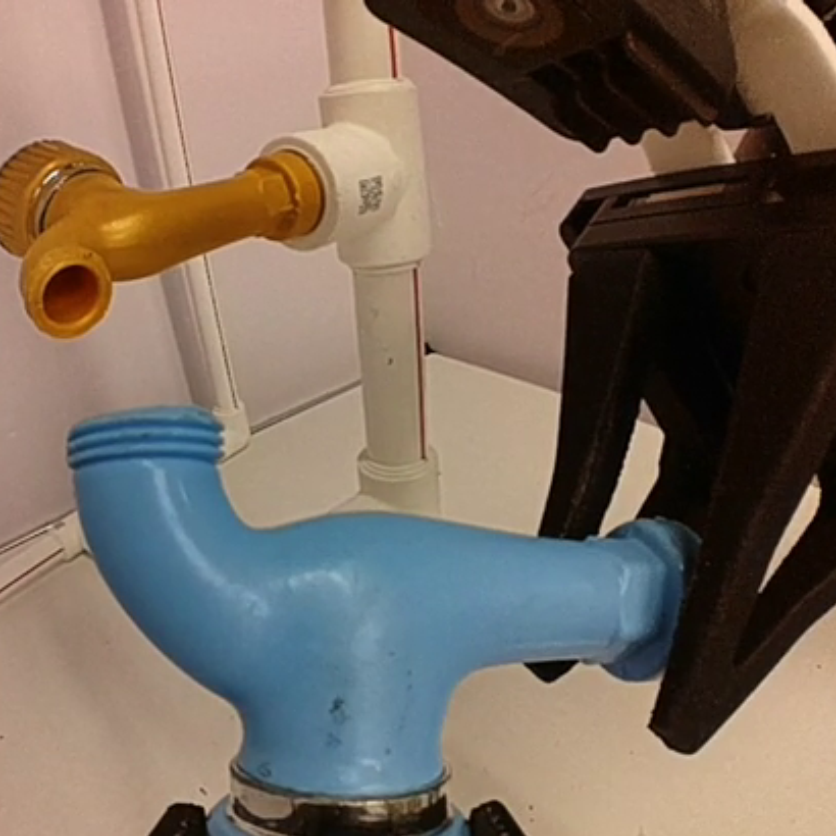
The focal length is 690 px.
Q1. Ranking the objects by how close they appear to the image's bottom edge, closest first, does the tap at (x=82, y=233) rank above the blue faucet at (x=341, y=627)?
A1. No.

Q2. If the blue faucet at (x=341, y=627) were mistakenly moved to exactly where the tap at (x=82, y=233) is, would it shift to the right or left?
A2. Left.

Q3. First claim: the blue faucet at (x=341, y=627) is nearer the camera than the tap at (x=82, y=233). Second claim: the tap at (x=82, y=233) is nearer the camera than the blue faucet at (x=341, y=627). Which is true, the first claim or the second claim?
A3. The first claim.

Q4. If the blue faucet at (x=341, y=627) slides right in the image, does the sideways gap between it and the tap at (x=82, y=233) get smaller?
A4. No.

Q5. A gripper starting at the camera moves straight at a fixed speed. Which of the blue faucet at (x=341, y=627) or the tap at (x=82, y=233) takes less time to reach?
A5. The blue faucet.

